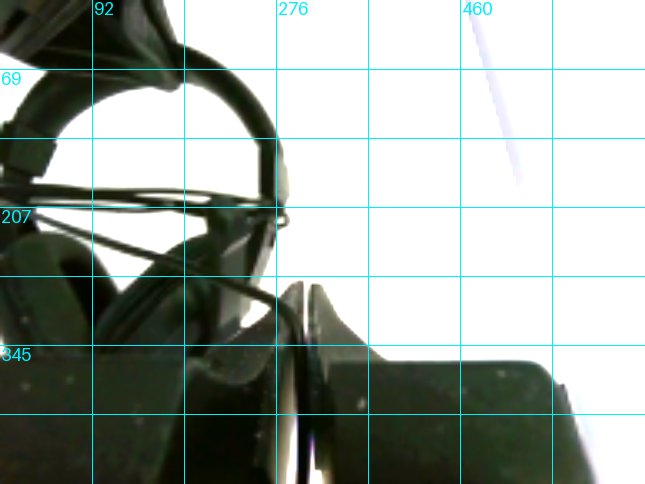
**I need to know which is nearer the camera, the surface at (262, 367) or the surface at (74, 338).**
I'd say the surface at (262, 367).

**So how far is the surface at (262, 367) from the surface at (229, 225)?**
Straight line: 12.0 cm.

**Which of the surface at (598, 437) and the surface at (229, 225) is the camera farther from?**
The farther one is the surface at (598, 437).

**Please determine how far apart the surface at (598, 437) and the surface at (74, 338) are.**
approx 69.7 cm

